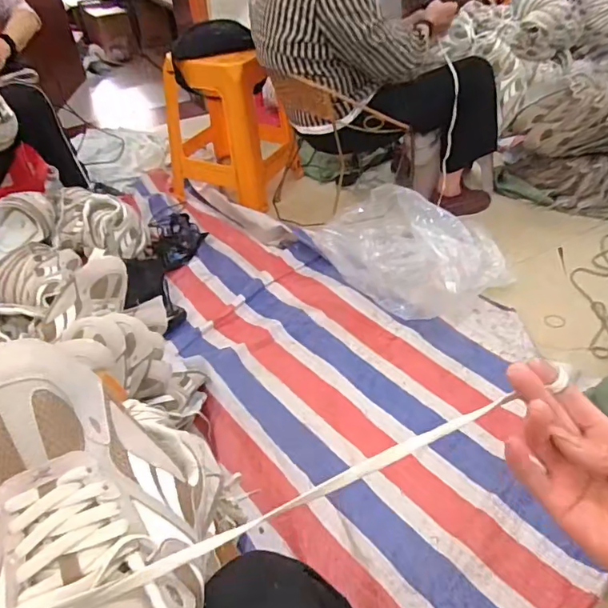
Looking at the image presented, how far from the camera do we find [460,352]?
1.193m

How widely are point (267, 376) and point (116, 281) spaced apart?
417mm

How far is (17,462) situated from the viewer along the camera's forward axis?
303 millimetres

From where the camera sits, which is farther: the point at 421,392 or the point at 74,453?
the point at 421,392

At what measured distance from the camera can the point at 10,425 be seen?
0.301 m

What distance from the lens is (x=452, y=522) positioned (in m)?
0.891

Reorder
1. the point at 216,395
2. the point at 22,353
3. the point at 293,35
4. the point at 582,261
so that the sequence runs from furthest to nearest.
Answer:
the point at 582,261 > the point at 293,35 > the point at 216,395 > the point at 22,353

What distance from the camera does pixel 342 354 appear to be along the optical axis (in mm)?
1199

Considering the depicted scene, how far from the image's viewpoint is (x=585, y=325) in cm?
124.5

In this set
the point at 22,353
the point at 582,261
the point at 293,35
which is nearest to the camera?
the point at 22,353

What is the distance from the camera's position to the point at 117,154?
1.852 meters

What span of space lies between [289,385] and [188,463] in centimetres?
69.7

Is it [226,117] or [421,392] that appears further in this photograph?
[226,117]

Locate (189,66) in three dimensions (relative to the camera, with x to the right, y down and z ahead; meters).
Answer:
(-0.335, -0.693, 1.449)

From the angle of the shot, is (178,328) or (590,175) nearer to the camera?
(178,328)

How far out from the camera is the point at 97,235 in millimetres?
1291

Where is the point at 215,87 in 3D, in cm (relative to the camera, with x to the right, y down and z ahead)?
(-25.1, -61.5, 141.0)

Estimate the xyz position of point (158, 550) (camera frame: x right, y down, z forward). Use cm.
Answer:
(-9.1, 15.4, 31.0)

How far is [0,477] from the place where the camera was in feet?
0.995

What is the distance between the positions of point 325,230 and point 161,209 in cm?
60.5

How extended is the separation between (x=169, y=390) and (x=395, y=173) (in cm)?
127.8

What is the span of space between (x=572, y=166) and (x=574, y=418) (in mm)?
1543

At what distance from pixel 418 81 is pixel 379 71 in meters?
0.268
